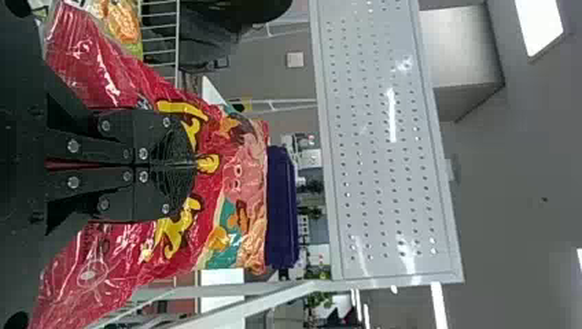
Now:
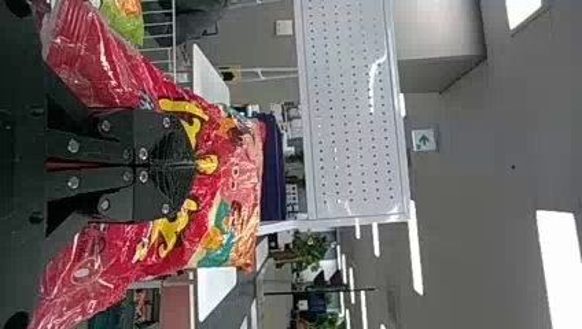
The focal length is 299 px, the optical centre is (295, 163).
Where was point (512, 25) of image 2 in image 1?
[531, 52]
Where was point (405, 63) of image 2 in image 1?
hidden
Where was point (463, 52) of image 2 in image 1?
[479, 80]
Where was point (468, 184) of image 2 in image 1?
[493, 217]
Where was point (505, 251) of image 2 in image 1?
[544, 294]
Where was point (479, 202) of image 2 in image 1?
[507, 237]
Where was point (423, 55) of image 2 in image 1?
[438, 84]
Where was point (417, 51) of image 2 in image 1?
[432, 80]
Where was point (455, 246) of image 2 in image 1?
[482, 285]
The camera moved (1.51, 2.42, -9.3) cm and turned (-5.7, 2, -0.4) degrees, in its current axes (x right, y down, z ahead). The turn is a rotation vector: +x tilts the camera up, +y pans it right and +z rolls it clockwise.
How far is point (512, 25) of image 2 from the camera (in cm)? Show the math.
Same point in image 1: (531, 52)
Lens distortion: small
Without the rotation = (531, 52) rotated by (5.7, -2, 0.4) degrees = (525, 22)
Disparity in x = 525 − 512 = 13 px
Pixels from centre = 525 − 295 = 230 px
Depth = (focal length × move right − pixels from centre × move ahead) / disparity = (299 × 1.51 − 230 × (-9.3)) / 13 = (451.49 − (-2139)) / 13 = 2590.49 / 13 = 199.3 cm
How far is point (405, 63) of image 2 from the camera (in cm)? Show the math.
Same point in image 1: hidden, so can't triangulate
Estimated depth ≈ 235.2 cm
